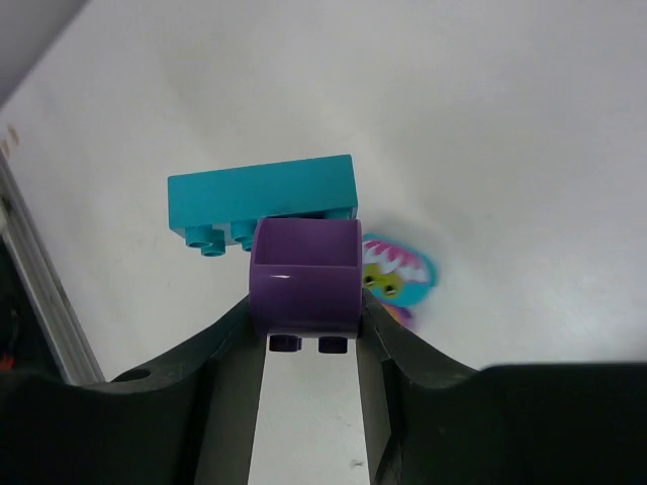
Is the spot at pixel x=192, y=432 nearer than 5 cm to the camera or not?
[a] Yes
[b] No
b
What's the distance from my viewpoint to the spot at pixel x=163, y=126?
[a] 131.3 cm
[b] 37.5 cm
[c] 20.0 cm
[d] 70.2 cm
b
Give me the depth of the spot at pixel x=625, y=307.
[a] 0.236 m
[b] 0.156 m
a
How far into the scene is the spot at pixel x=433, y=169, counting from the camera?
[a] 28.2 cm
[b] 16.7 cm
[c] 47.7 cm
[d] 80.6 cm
a
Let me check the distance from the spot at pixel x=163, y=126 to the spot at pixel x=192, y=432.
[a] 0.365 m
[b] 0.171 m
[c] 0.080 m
a
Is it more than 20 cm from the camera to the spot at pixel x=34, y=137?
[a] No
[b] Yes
b
